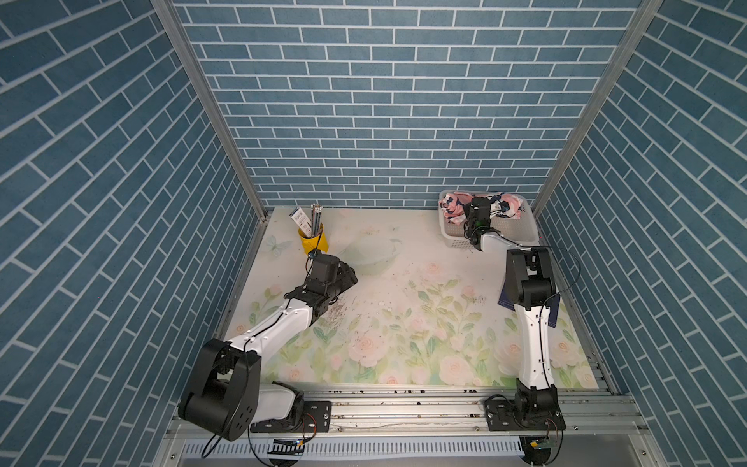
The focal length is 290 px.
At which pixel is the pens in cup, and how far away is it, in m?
(316, 210), 0.999 m
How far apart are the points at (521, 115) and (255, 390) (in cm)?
103.1
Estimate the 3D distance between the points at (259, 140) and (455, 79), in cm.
68.0
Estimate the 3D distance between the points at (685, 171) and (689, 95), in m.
0.165
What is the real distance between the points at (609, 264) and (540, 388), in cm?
45.9
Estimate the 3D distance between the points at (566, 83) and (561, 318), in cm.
73.6
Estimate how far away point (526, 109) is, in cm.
92.2
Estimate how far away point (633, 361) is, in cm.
77.8
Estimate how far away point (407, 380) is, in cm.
81.4
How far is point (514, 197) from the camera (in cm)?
107.1
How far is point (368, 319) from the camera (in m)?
0.929
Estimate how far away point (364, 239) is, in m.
1.145
